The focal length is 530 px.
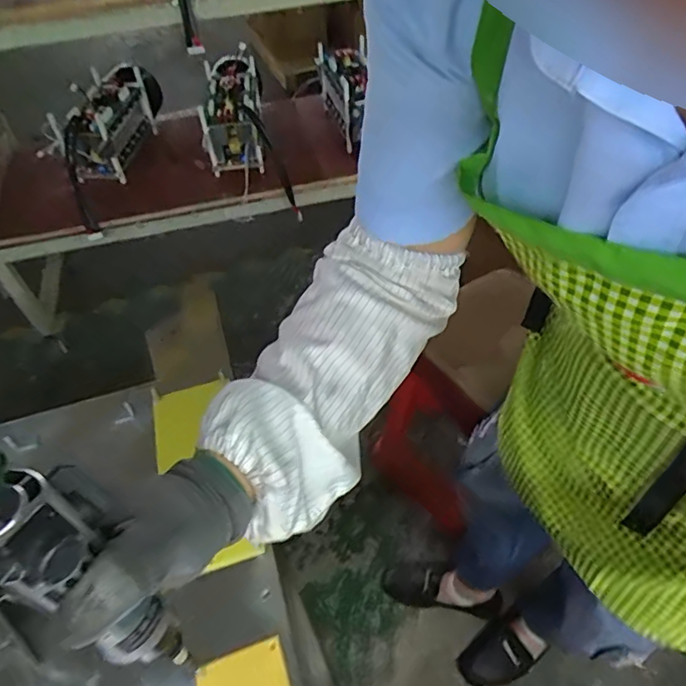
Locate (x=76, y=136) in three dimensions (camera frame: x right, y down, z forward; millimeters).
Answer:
(-703, -545, 1408)

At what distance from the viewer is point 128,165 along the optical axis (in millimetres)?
1540

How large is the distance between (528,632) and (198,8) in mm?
1400

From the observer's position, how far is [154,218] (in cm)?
142.3

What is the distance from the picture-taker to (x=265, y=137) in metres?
1.450

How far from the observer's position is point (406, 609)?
114.7cm

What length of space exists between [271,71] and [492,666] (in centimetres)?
245.7

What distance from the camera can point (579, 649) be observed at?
69.3 cm

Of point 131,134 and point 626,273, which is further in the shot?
point 131,134

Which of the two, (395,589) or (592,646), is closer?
(592,646)

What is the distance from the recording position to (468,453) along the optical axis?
2.726ft

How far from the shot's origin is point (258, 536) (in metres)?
0.325

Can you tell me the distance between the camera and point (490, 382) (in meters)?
0.928

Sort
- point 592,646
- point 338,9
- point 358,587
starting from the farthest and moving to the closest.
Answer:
point 338,9
point 358,587
point 592,646

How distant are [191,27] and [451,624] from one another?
1.346 metres

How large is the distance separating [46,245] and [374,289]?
1317 millimetres

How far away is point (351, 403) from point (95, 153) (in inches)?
52.55

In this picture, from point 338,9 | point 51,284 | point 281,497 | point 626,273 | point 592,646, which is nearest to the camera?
point 626,273

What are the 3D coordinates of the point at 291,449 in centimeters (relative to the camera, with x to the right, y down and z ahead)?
(-3.0, 6.3, 31.3)

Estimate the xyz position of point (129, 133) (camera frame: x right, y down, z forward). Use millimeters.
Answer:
(-610, -601, 1527)

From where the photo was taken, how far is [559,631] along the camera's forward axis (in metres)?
0.730

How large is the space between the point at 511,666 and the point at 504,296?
738 millimetres

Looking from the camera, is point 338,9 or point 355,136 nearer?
point 355,136
